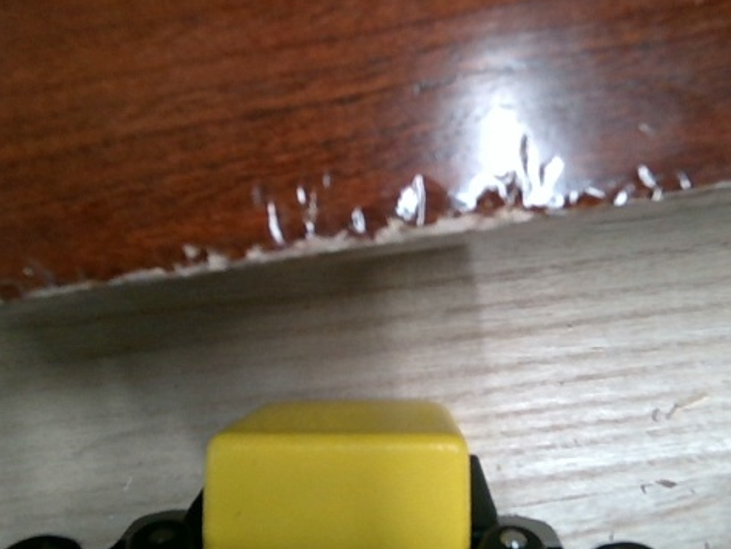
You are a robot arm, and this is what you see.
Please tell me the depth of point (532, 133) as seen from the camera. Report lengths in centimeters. About 8.3 centimeters from the camera.
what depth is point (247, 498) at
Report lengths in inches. Approximately 4.4 inches.
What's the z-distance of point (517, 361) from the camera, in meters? Estimated at 0.164 meters.
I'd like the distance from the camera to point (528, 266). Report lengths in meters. Roughly 0.166 meters from the viewpoint.
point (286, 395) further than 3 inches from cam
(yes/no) Yes.
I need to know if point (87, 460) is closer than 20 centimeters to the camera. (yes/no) Yes.
